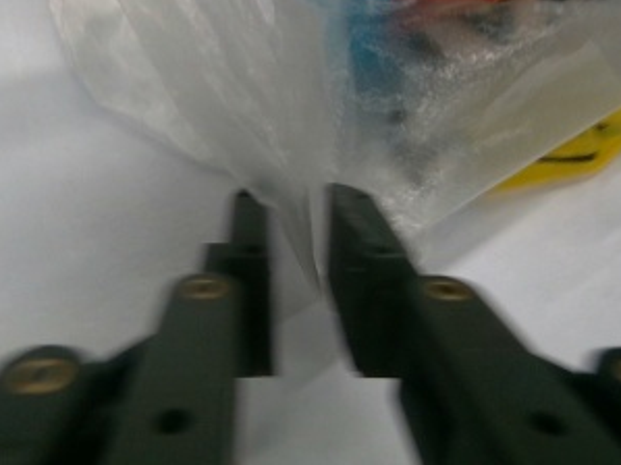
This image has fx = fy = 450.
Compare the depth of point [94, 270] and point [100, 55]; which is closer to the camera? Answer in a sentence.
Of point [94, 270] and point [100, 55], nearest the camera position is point [94, 270].
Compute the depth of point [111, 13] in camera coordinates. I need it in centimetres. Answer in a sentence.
In camera coordinates, point [111, 13] has a depth of 14.8 centimeters.
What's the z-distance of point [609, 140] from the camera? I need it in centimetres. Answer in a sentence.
Point [609, 140] is at a depth of 17.2 centimeters.
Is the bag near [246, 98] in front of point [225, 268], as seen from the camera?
no
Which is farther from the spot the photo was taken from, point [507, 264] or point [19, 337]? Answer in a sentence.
When point [507, 264] and point [19, 337] are compared by camera distance, the farther is point [507, 264].
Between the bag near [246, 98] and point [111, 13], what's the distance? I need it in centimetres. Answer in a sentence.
The direct distance between the bag near [246, 98] and point [111, 13] works out to 6.7 centimeters.
